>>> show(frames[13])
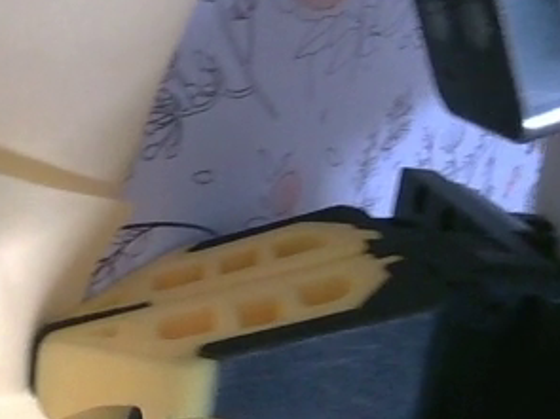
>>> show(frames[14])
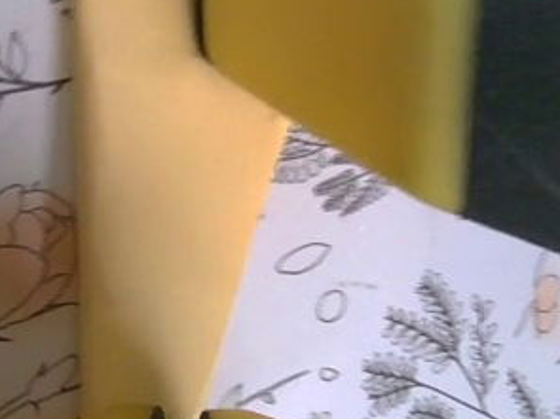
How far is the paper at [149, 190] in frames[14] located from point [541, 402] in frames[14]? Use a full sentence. The estimated distance from point [541, 402] in frames[14] to the paper at [149, 190] in frames[14] is 12.1cm.
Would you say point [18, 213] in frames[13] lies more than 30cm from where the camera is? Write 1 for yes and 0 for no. 0
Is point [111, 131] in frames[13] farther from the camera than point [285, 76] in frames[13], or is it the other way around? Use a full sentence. As for point [111, 131] in frames[13] and point [285, 76] in frames[13], the farther away is point [285, 76] in frames[13].
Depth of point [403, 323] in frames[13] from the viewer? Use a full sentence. From the look of it, point [403, 323] in frames[13] is 11.3cm from the camera.
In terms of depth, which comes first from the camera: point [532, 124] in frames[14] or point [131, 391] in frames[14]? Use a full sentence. Comparing point [532, 124] in frames[14] and point [131, 391] in frames[14], the smaller distance from the camera belongs to point [532, 124] in frames[14].
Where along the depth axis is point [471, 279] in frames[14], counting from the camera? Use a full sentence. The distance between the lens and point [471, 279] in frames[14] is 15.4cm.
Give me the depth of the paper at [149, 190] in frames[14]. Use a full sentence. Along the camera's viewing axis, the paper at [149, 190] in frames[14] is 9.8cm out.
